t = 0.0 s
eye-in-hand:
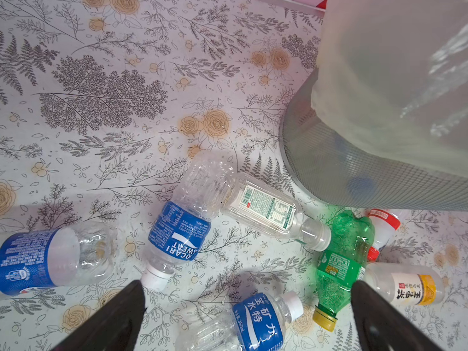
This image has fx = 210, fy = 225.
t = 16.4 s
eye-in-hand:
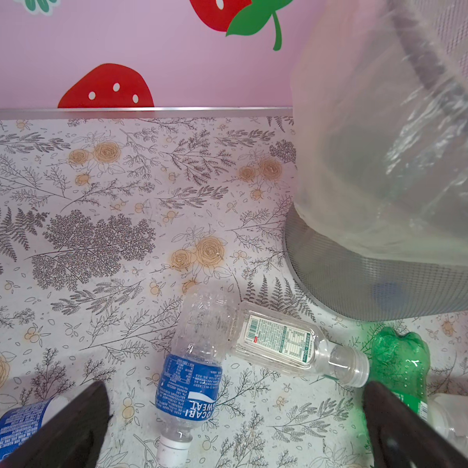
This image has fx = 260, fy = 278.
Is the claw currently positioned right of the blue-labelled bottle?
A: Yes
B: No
A: Yes
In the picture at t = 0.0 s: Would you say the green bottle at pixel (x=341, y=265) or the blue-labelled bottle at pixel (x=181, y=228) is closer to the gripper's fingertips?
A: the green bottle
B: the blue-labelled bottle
B: the blue-labelled bottle
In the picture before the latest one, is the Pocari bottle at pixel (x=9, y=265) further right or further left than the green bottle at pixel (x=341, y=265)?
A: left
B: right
A: left
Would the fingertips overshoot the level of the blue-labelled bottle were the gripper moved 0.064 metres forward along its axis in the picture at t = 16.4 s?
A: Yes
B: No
B: No
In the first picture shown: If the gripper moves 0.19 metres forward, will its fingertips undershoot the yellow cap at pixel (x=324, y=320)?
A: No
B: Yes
A: No
